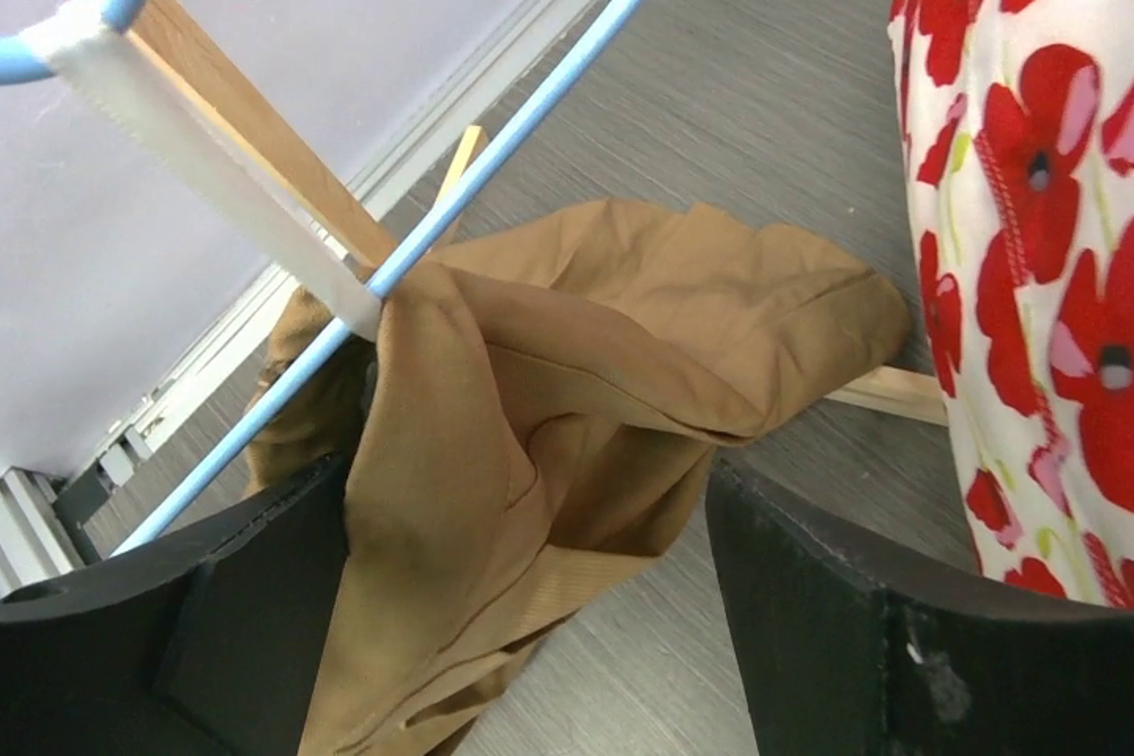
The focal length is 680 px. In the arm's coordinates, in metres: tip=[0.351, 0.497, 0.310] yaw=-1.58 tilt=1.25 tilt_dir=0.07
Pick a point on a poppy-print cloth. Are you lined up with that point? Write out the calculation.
Poppy-print cloth: pixel (1056, 90)
Going straight down, the gripper lands at: (649, 583)
Offset right in the picture ≈ 0.128 m
Offset up in the picture ≈ 0.086 m
Picture right, in the arm's axes = (cos(yaw), sin(yaw)) = (cos(-1.58), sin(-1.58)) = (-0.009, -1.000)
Picture up, in the arm's axes = (-sin(yaw), cos(yaw)) = (1.000, -0.009)
Move = offset right · picture right + offset up · picture up = 0.128 · (-0.009, -1.000) + 0.086 · (1.000, -0.009) = (0.085, -0.129) m
Target = tip + move = (0.351, 0.497) + (0.085, -0.129) = (0.436, 0.368) m
Length of the move = √(0.085² + (-0.129)²) = 0.154 m
Lined up (within 0.02 m)? 0.154 ≥ 0.02, so no
